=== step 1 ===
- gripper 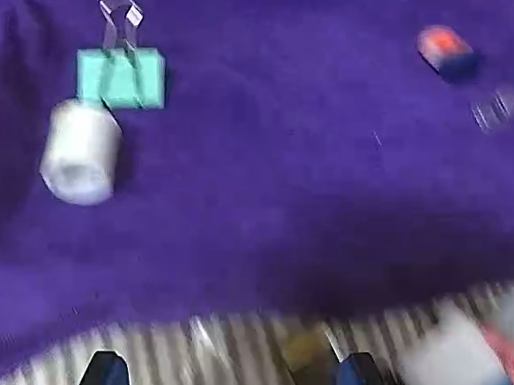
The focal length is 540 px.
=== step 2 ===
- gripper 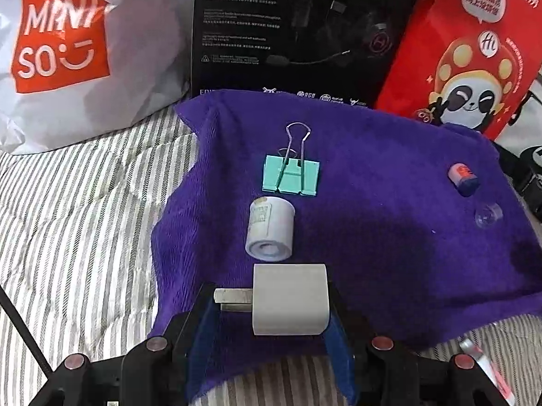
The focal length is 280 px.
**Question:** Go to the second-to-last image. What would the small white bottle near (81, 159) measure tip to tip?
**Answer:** 1.7 inches

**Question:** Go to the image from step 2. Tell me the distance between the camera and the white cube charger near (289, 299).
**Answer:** 3.9 inches

